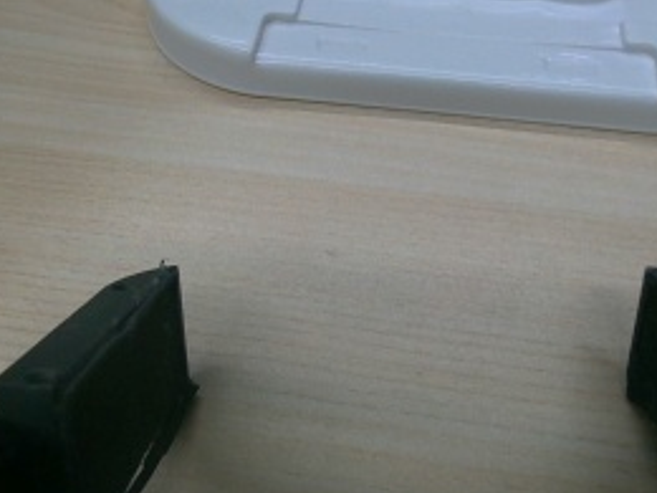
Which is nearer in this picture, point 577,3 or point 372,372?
point 372,372

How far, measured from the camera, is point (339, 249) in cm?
11.4

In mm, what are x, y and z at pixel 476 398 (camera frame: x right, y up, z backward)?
(27, -27, -97)

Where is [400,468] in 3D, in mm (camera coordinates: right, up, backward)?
(12, -38, -92)

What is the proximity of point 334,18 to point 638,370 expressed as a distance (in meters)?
0.104

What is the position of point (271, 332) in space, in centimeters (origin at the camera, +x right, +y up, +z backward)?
(-1.1, -1.7, -10.6)

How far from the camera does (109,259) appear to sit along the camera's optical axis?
0.381ft

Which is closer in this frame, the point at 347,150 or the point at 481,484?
the point at 481,484

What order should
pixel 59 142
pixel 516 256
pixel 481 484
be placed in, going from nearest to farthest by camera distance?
1. pixel 481 484
2. pixel 516 256
3. pixel 59 142

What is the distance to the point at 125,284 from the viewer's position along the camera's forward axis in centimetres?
7.7

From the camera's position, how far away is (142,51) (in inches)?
5.82

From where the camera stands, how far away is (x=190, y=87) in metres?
0.140

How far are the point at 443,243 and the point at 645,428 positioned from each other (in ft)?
0.164

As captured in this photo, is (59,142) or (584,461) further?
(59,142)

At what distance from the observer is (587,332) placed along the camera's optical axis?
102 millimetres

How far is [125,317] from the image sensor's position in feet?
0.222

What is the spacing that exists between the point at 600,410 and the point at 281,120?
9.3 cm

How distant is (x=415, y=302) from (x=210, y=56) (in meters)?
0.076

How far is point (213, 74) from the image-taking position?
0.135 metres

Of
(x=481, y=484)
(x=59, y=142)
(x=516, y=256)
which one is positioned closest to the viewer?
(x=481, y=484)

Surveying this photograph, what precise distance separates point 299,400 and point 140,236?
50mm

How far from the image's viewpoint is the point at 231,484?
9.2 centimetres

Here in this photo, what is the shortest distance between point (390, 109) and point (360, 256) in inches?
1.62
